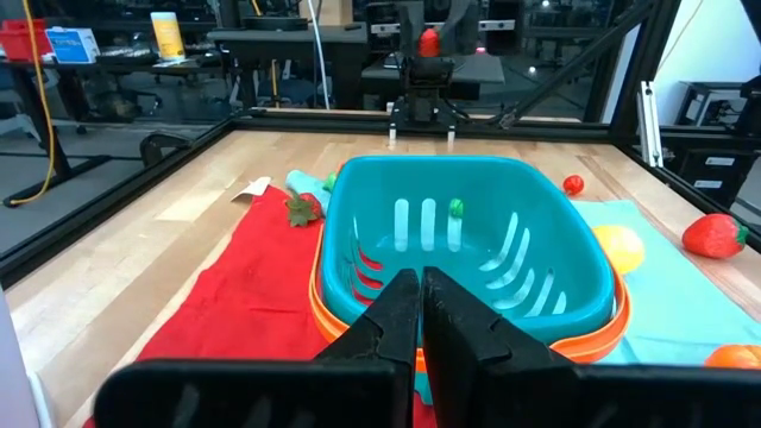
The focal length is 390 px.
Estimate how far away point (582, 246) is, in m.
0.23
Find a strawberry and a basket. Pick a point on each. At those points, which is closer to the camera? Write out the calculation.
Strawberry: at (715, 237), depth ≈ 36.8 cm
Basket: at (519, 250), depth ≈ 32.7 cm
Depths: 32.7 < 36.8
Closer: basket
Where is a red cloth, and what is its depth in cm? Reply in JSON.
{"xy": [241, 319], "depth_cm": 29.1}
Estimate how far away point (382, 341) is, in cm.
6.2
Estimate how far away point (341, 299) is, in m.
0.18
